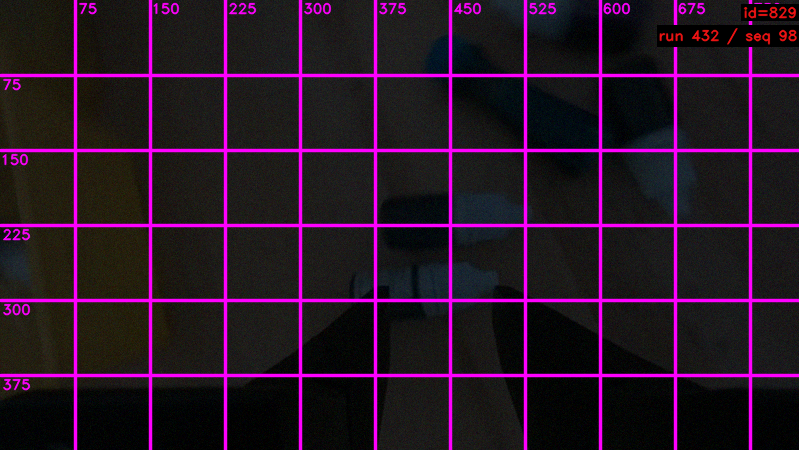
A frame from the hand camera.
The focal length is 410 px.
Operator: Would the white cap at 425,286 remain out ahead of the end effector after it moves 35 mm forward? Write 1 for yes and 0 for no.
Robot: 0
